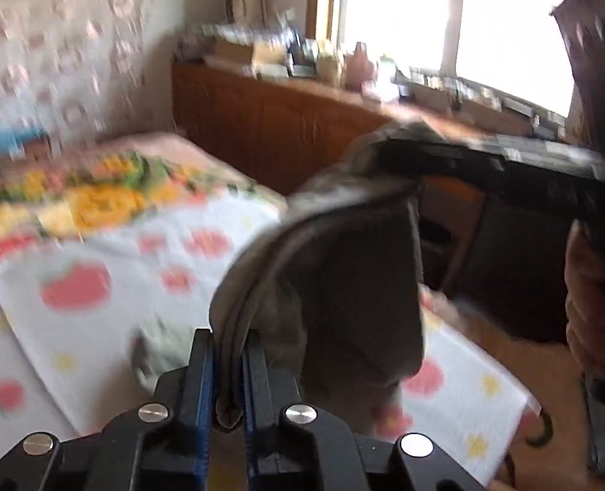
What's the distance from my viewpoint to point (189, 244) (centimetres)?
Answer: 41.7 cm
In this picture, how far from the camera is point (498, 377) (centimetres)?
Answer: 32.3 cm
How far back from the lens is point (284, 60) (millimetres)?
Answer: 1772 mm
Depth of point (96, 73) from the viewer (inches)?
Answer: 64.5 in
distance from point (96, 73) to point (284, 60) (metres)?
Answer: 1.009 m
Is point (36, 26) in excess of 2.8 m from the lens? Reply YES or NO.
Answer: NO
